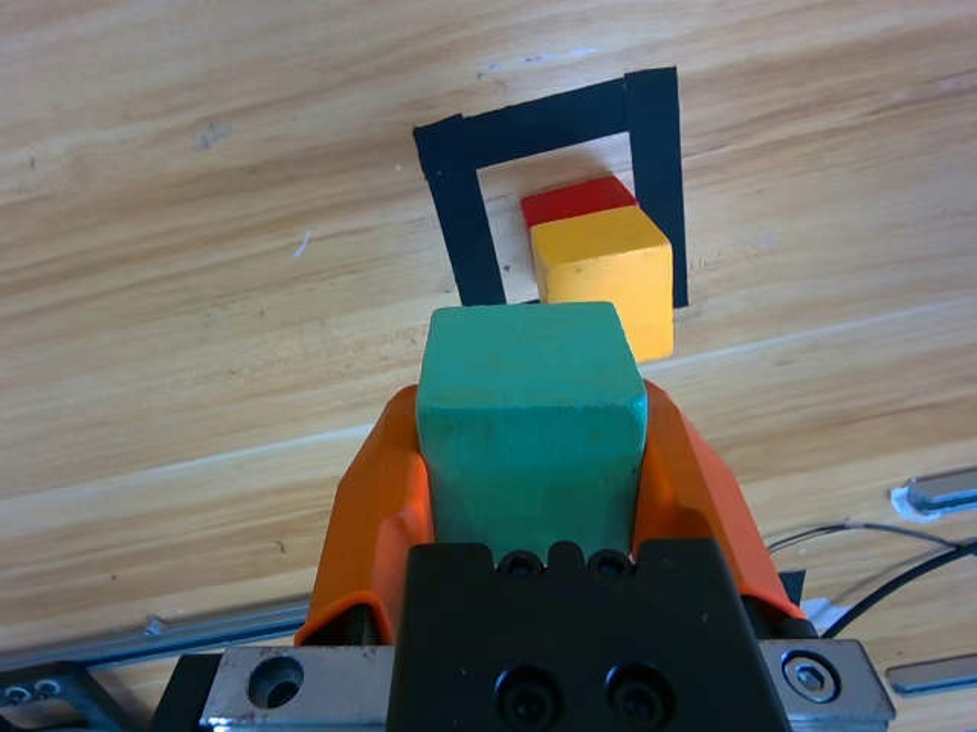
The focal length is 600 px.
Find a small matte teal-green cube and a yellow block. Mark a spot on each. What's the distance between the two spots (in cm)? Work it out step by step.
Small matte teal-green cube: at (530, 392), depth ≈ 10.6 cm
Yellow block: at (605, 255), depth ≈ 17.8 cm
Gap across the image ≈ 4.7 cm
Depth gap = 17.8 − 10.6 = 7.2 cm
Total distance = √(gap across the image² + depth gap²) = √(4.7² + 7.2²) = 8.6 cm
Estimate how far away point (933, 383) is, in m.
0.306
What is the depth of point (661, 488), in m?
0.103
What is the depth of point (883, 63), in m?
0.227
